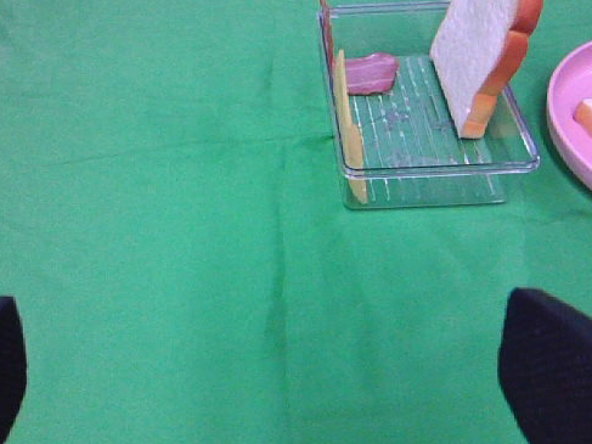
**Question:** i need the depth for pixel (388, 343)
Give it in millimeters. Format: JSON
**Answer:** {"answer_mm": 384}

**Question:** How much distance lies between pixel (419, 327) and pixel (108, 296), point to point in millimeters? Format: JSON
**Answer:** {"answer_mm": 203}

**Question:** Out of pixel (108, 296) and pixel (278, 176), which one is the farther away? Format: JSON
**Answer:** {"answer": "pixel (278, 176)"}

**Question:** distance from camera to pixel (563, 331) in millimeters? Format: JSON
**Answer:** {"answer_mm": 104}

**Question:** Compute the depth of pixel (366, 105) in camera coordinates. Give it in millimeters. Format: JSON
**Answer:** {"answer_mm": 507}

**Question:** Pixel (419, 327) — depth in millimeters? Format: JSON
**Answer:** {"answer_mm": 391}

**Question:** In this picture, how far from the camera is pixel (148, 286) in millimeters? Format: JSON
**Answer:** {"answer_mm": 403}

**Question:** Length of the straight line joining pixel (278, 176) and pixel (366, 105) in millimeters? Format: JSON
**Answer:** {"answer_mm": 108}

